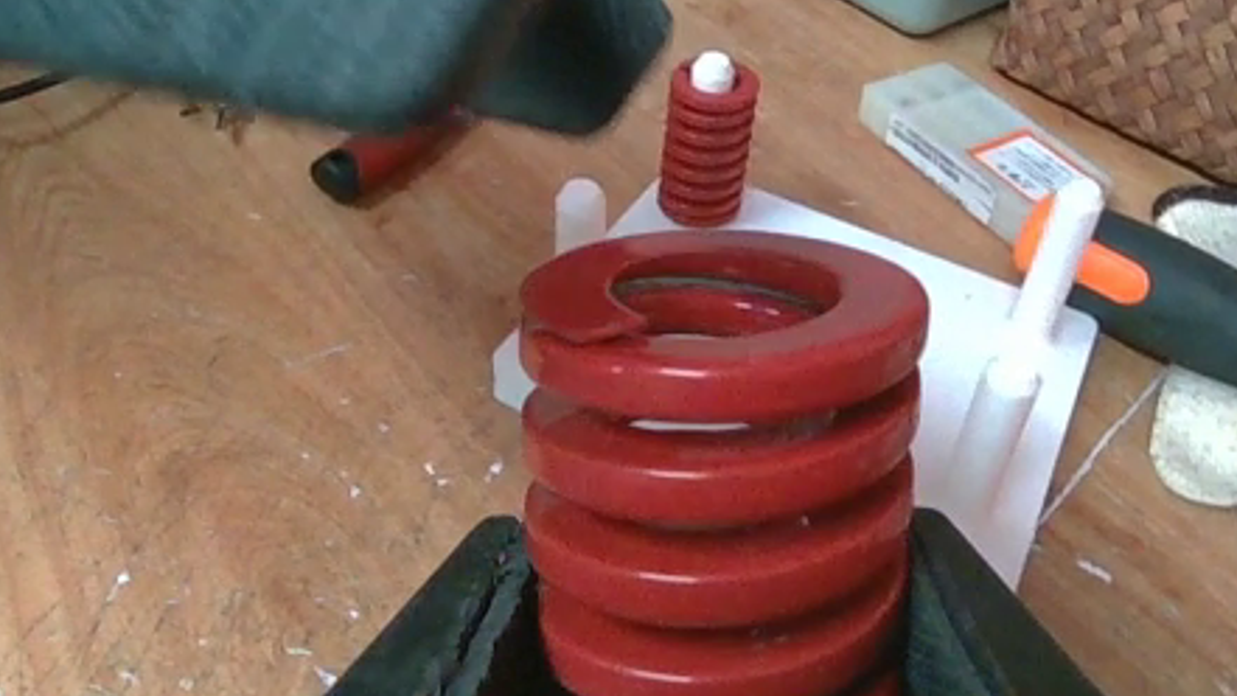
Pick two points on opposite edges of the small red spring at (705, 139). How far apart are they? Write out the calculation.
Physical span ≈ 2.9 cm
Endpoints: (664, 134), (750, 146)
Span in the image = sqrt((750 - 664)^2 + (146 - 134)^2) = 87 px
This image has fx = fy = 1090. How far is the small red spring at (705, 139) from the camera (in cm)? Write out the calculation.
Distance from the camera = focal length * physical span / span in the image = 1090 * 2.9 / 87 = 36.3 cm
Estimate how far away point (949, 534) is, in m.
0.084
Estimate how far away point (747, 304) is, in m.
0.087
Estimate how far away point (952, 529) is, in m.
0.085
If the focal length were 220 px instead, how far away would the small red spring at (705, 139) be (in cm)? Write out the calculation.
Distance from the camera = focal length * physical span / span in the image = 220 * 2.9 / 87 = 7.3 cm
